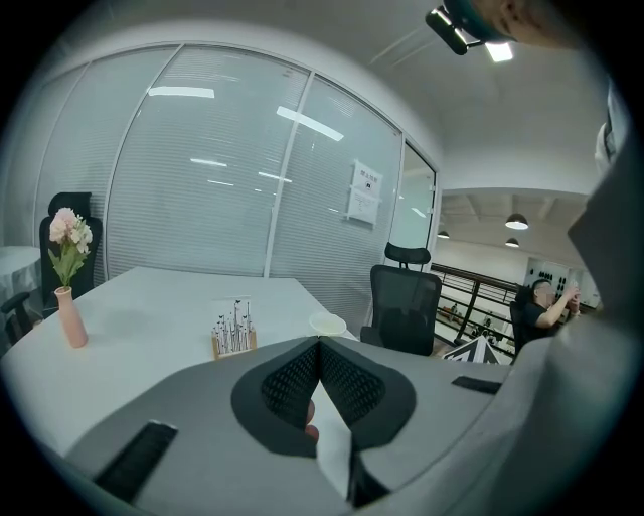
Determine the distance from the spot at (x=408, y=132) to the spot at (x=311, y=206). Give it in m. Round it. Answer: 1.59 m
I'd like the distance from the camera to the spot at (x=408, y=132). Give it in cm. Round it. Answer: 135 cm
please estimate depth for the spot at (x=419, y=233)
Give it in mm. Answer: 1789 mm
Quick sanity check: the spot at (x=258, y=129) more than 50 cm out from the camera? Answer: yes
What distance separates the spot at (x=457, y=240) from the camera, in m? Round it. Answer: 4.73 m
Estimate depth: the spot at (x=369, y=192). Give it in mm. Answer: 1214 mm
